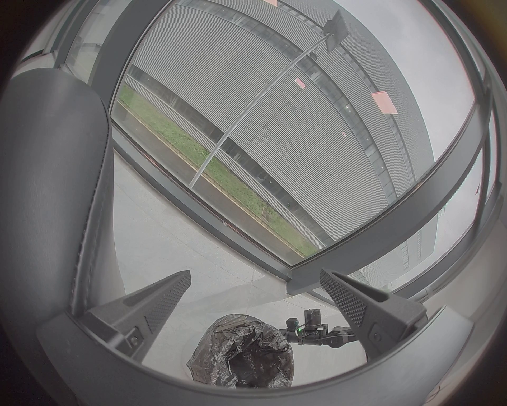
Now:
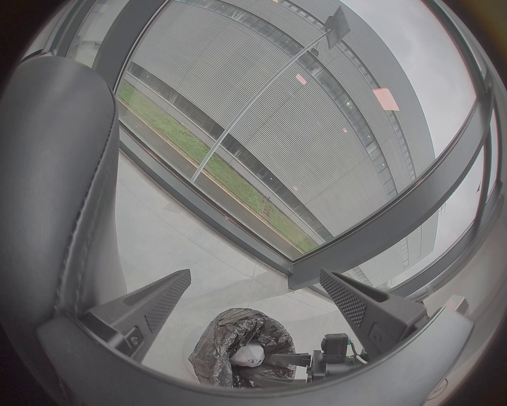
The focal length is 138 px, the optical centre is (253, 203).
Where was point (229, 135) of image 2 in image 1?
[228, 139]
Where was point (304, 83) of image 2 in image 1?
[303, 87]
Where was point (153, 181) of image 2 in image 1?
[152, 185]
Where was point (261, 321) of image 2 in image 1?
[259, 328]
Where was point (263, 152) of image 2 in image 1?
[262, 156]
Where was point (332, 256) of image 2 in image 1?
[332, 260]
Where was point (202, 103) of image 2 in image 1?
[201, 107]
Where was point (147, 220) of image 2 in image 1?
[145, 224]
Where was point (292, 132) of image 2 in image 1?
[292, 136]
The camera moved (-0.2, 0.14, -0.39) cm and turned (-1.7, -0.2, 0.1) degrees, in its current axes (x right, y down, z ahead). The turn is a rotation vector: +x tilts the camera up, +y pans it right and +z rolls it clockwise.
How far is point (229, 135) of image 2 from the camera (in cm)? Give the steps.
In image 1: (228, 139)
Lens distortion: too large to triangulate
Depth by eye: about 47.9 cm
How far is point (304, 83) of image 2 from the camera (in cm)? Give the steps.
In image 1: (303, 87)
Lens distortion: too large to triangulate
Depth by eye: about 34.9 cm
